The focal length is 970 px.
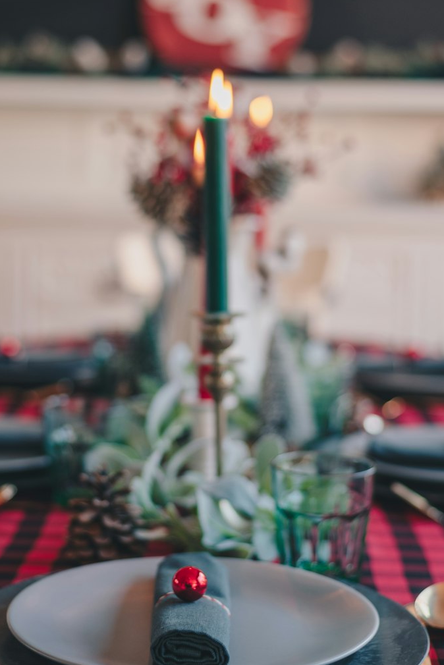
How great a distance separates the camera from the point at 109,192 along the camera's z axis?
392cm

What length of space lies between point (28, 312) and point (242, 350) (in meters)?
2.56

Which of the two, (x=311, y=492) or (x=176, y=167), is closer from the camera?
(x=311, y=492)

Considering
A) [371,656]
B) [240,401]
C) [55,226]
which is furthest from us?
[55,226]

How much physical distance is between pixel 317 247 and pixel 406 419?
6.53 ft

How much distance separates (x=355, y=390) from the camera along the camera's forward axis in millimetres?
1654

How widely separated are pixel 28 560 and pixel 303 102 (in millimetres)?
3067

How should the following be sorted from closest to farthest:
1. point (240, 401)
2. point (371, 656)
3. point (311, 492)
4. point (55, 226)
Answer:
point (371, 656)
point (311, 492)
point (240, 401)
point (55, 226)

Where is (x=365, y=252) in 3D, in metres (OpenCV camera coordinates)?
(0.56, -0.31, 3.74)

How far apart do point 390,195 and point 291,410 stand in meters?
2.94

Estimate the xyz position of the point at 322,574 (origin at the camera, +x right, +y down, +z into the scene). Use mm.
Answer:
(84, 202, 816)

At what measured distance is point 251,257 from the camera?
1.50m

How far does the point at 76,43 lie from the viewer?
3906mm

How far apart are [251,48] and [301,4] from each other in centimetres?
27

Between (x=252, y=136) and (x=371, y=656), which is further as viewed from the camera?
(x=252, y=136)

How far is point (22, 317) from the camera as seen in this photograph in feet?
12.5

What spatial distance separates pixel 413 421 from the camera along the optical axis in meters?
1.49

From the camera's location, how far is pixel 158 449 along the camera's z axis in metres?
0.97

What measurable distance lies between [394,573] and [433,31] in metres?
3.47

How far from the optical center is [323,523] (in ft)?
2.66

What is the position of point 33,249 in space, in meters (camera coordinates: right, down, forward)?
(-0.74, -0.32, 3.76)

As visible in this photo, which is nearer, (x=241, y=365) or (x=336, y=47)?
(x=241, y=365)

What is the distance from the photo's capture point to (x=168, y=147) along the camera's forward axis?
1517 millimetres
